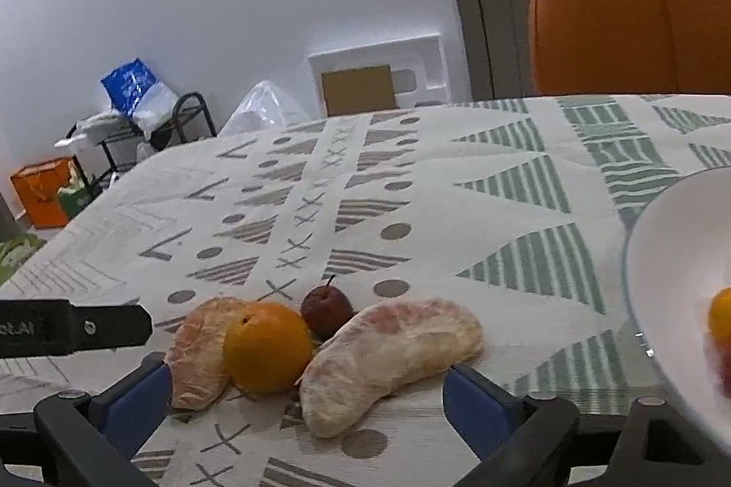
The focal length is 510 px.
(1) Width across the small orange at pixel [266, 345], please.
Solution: Approximately 3.8cm.
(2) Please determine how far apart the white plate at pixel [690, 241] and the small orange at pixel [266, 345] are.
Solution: Approximately 20.9cm.
